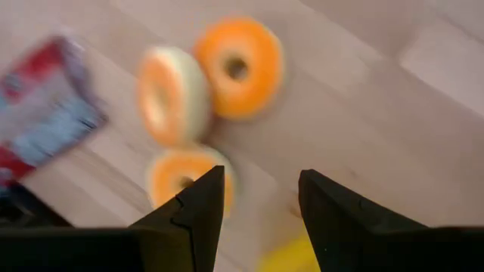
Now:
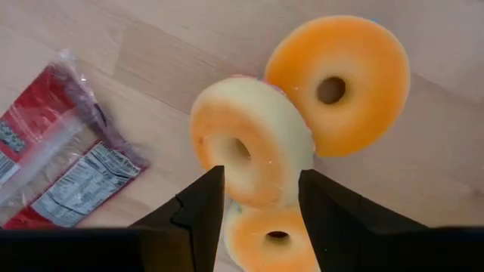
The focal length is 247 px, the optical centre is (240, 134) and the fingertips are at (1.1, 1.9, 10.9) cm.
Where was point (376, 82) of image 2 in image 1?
[261, 64]
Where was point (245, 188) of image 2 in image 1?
[162, 130]
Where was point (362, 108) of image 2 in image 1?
[251, 82]
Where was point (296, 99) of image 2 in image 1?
[209, 69]
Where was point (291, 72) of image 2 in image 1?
[208, 51]
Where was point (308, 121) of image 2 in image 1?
[215, 86]
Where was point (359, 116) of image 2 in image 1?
[248, 88]
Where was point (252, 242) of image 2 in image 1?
[167, 183]
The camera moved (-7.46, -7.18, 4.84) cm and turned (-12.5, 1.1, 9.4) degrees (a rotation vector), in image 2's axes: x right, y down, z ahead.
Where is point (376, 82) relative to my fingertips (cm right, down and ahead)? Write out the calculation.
In image 1: (261, 64)
Lens distortion: small
Without the rotation = (261, 64) rotated by (12.5, -1.1, -9.4) degrees = (240, -1)
Shift in x = 240 - 376 = -136 px
Pixels from centre = 240 - 240 = 0 px
Depth = (focal length × move right - pixels from centre × move ahead) / shift = (247 × (-7.46) - 0 × 4.84) / (-136) = (-1842.62 - 0) / (-136) = -1842.62 / (-136) = 13.5 cm
Right of the camera = (x - centre x) × depth / focal length = (376 - 240) × 13.5 / 247 = 7.4 cm
Down from the camera = (y - centre y) × depth / focal length = (82 - 134) × 13.5 / 247 = -2.8 cm
From the fingertips = (right, down, depth) - fingertips = (7.4, -2.8, 13.5) - (1.1, 1.9, 10.9) = (6.3, -4.7, 2.6) cm
Between the fingers? no
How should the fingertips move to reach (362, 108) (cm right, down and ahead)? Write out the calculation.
In image 1: (251, 82)
Lens distortion: small
Without the rotation = (251, 82) rotated by (12.5, -1.1, -9.4) degrees = (233, 21)
Shift in x = 233 - 362 = -129 px
Pixels from centre = 233 - 240 = -7 px
Depth = (focal length × move right - pixels from centre × move ahead) / shift = (247 × (-7.46) - (-7) × 4.84) / (-129) = (-1842.62 - (-33.88)) / (-129) = -1808.74 / (-129) = 14.0 cm
Right of the camera = (x - centre x) × depth / focal length = (362 - 240) × 14.0 / 247 = 6.9 cm
Down from the camera = (y - centre y) × depth / focal length = (108 - 134) × 14.0 / 247 = -1.5 cm
From the fingertips = (right, down, depth) - fingertips = (6.9, -1.5, 14.0) - (1.1, 1.9, 10.9) = (5.8, -3.4, 3.1) cm
Between the fingers? no
